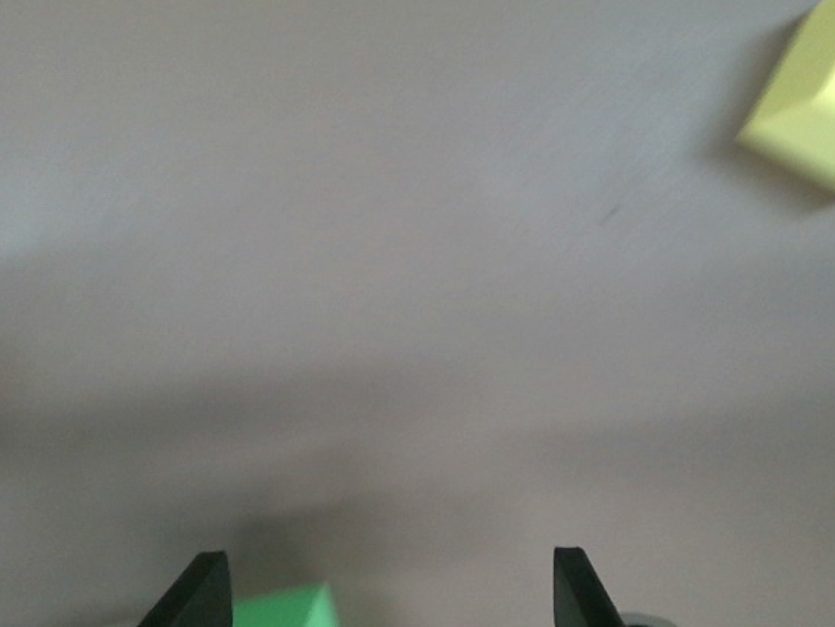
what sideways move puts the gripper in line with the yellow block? 16.7 centimetres right.
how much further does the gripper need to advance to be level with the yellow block 7.6 centimetres.
